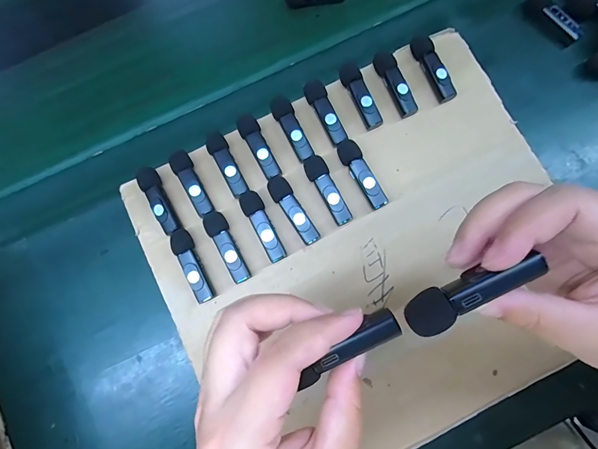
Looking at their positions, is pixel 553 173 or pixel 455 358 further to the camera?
pixel 553 173

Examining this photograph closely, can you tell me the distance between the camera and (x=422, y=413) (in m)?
0.29

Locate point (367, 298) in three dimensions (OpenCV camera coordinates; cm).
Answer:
(5.8, 6.2, 30.4)

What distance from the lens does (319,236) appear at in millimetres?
309

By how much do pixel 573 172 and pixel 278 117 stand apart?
28.2cm

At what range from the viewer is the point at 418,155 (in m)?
0.33

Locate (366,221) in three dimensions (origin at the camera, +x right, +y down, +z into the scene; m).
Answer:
(0.060, -0.003, 0.316)

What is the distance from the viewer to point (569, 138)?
34.5 cm

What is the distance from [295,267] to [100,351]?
0.20 metres

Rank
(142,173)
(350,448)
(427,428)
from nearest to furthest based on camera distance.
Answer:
(350,448), (427,428), (142,173)

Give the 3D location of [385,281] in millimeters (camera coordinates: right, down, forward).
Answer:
(73, 48, 306)

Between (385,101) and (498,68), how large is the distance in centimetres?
13.3

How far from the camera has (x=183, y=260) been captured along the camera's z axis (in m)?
0.30

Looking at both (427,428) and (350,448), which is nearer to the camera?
(350,448)

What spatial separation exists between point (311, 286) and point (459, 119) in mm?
203

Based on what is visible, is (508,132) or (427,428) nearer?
(427,428)

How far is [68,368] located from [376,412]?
27.6 cm

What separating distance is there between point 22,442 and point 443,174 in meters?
0.45

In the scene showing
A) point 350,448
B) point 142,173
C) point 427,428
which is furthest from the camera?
point 142,173

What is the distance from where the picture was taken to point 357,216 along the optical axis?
31.9 centimetres

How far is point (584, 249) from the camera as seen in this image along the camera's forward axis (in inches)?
6.22

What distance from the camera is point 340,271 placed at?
0.31m

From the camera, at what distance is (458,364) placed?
0.29 metres
